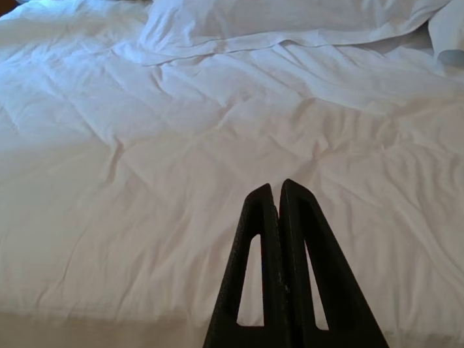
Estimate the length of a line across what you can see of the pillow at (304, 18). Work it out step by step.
Actual span: about 62.2 cm
Opposite edges: (149, 18), (427, 18)
Apparent span = 427 - 149 = 278 px
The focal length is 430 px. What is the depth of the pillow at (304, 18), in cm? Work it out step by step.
Distance = focal length * actual span / apparent span = 430 * 62.2 / 278 = 96.2 cm
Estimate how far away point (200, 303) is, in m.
0.49
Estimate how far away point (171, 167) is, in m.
0.65
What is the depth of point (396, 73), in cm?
86.2
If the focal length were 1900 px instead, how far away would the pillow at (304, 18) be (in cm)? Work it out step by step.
Distance = focal length * actual span / apparent span = 1900 * 62.2 / 278 = 425.1 cm
